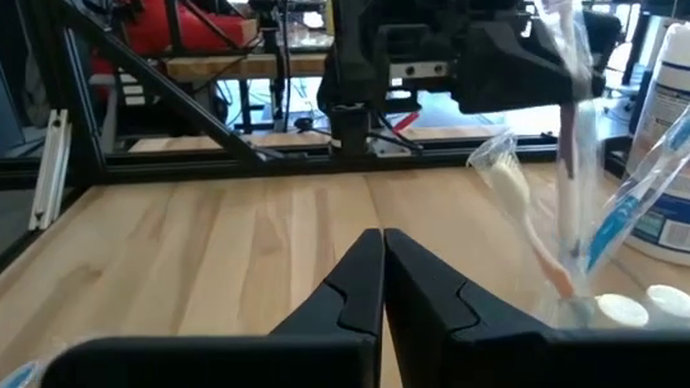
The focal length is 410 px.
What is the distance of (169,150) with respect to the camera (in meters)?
0.618

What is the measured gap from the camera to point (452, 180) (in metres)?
0.560

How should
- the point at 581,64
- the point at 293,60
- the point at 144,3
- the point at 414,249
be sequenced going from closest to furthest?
1. the point at 414,249
2. the point at 581,64
3. the point at 293,60
4. the point at 144,3

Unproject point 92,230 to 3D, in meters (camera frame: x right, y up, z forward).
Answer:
(-0.278, -0.040, 0.457)

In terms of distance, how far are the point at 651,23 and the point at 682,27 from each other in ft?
13.286

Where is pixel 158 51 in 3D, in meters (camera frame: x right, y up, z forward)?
(-0.720, 0.551, 1.582)

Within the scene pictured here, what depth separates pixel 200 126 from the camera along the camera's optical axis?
538 millimetres

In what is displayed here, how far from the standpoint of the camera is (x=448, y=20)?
259mm

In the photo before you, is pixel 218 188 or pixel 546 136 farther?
pixel 546 136

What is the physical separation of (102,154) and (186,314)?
0.322 metres

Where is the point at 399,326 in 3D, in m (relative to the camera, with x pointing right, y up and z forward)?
(0.012, -0.029, 0.091)

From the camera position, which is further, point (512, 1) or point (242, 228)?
point (242, 228)

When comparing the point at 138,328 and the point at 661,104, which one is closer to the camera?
the point at 138,328

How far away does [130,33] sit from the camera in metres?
1.606

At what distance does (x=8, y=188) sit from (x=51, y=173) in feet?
0.410

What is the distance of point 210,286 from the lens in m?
0.371

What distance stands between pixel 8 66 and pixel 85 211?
333.2 centimetres

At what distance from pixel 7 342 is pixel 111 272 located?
9.1 centimetres

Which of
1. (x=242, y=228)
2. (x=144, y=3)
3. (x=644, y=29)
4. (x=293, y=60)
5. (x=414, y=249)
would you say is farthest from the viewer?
(x=644, y=29)

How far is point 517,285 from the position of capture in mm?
368

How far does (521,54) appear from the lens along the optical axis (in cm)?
23.2

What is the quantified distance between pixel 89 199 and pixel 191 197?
128 millimetres

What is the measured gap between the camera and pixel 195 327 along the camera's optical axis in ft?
1.074
